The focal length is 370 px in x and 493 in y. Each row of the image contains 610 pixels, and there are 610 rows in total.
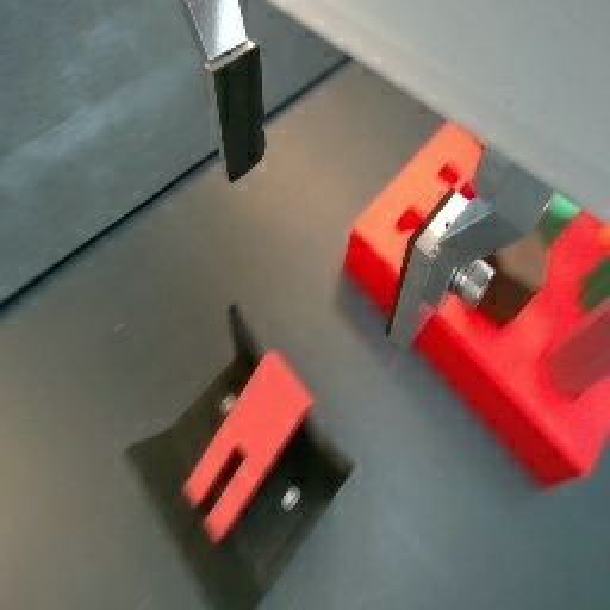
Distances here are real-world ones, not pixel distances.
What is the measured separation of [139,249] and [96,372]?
101mm

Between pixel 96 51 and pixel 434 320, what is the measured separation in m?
0.365

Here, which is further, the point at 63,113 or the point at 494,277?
the point at 63,113

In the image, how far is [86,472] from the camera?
0.953 ft

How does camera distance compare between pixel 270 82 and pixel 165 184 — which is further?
pixel 270 82

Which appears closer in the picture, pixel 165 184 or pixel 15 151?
pixel 15 151

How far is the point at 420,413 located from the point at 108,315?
0.955ft

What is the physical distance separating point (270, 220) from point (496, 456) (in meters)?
0.272

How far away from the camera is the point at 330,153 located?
1.442ft

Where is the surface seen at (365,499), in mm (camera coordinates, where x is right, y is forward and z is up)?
(55, 299, -117)

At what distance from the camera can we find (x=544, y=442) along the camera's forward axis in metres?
0.285

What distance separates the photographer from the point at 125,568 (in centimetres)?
26.8

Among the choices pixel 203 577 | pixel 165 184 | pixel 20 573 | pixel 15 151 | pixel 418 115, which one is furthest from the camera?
pixel 418 115

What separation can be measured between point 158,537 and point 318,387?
0.154m

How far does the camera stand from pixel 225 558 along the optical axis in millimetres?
259

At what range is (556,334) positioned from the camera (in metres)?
0.310

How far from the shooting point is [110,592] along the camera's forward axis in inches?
10.33

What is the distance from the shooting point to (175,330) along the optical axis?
34.1 cm

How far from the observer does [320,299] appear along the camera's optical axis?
36.5 cm

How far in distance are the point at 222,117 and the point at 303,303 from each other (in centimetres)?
21.9

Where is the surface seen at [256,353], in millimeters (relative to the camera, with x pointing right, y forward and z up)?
(-31, 273, -27)

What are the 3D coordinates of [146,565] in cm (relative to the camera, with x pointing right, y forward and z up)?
(-11.1, 27.0, -14.4)

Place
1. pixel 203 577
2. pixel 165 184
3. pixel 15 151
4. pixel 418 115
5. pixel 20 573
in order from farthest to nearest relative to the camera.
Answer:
pixel 418 115
pixel 165 184
pixel 15 151
pixel 20 573
pixel 203 577
